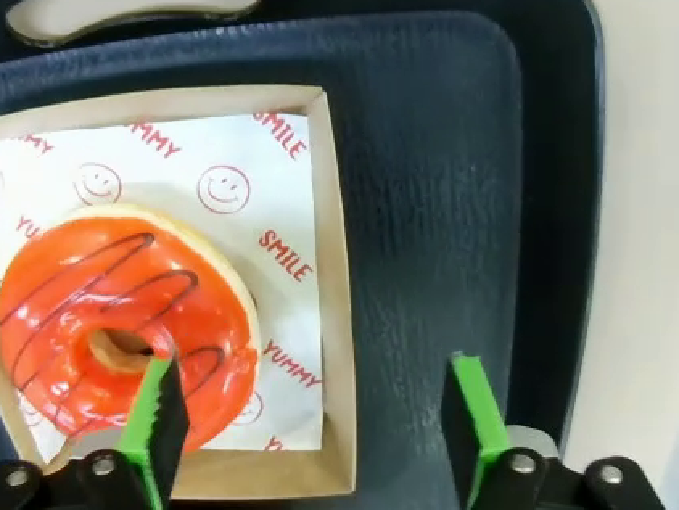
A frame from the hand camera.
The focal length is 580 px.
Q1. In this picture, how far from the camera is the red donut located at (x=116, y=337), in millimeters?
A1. approximately 181 mm

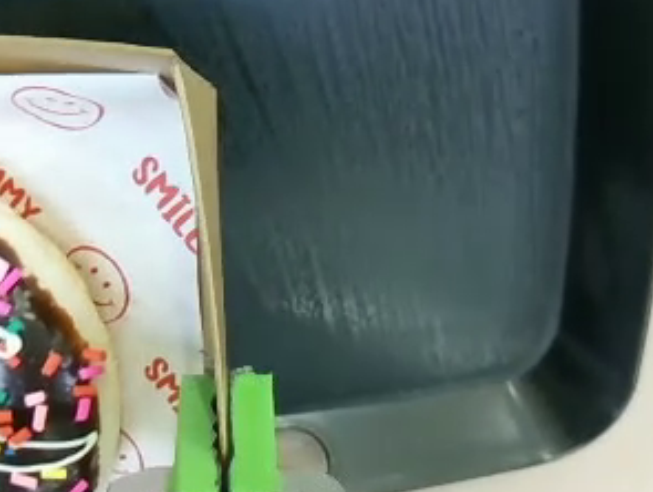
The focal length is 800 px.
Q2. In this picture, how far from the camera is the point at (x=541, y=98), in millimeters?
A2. approximately 231 mm

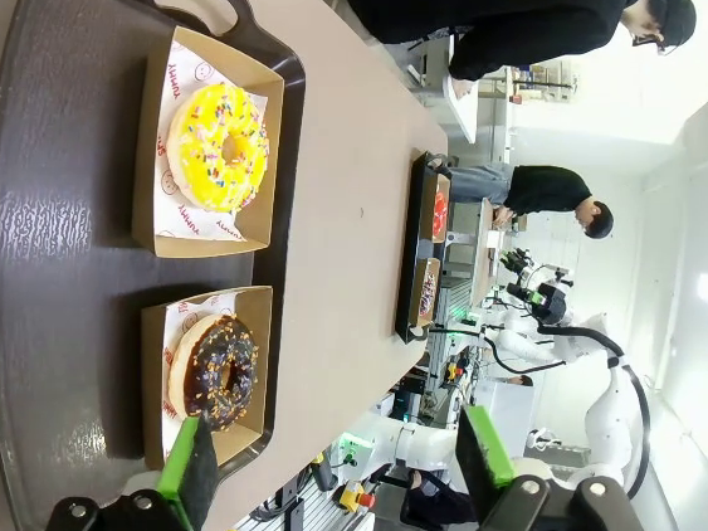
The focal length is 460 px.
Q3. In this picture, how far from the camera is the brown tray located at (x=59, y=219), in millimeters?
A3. approximately 224 mm

